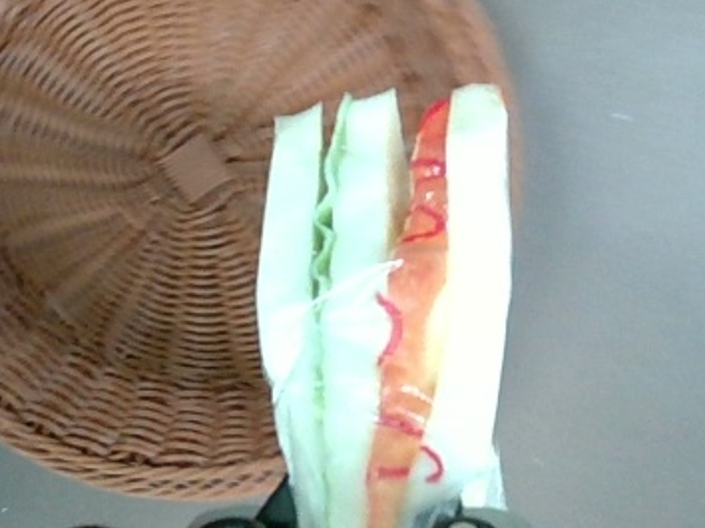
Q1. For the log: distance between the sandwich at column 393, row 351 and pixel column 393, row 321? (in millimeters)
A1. About 5 mm.

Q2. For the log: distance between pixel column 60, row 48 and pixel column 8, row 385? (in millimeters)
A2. About 158 mm.

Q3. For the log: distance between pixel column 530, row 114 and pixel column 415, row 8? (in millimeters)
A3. About 81 mm.

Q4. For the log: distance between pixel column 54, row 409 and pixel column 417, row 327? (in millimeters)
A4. About 299 mm.

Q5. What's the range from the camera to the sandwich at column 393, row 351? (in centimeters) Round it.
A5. About 13 cm.

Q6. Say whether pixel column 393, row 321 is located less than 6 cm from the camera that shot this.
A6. Nope.

